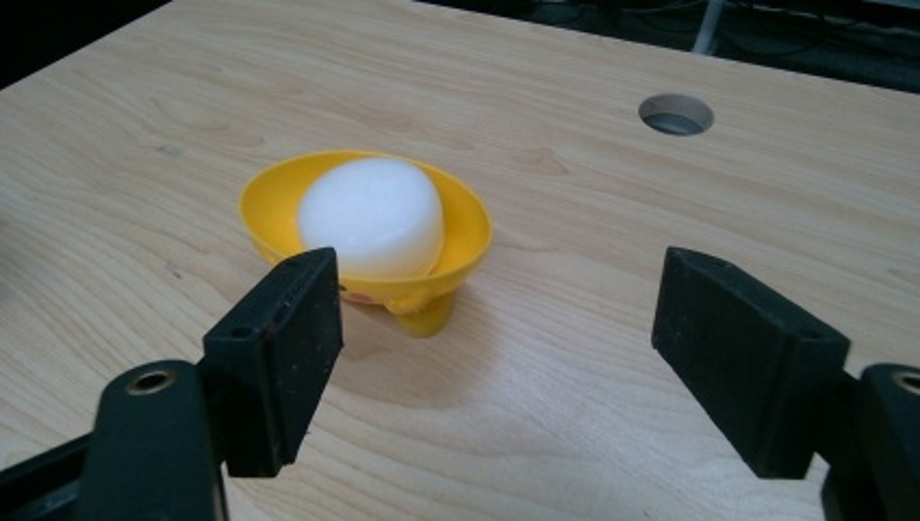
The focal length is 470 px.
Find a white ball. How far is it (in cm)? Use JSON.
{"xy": [369, 211], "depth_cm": 20.3}
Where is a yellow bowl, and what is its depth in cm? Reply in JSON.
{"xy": [417, 298], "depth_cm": 19.9}
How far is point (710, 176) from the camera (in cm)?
29.0
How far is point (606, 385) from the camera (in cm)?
21.3
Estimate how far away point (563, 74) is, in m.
0.372
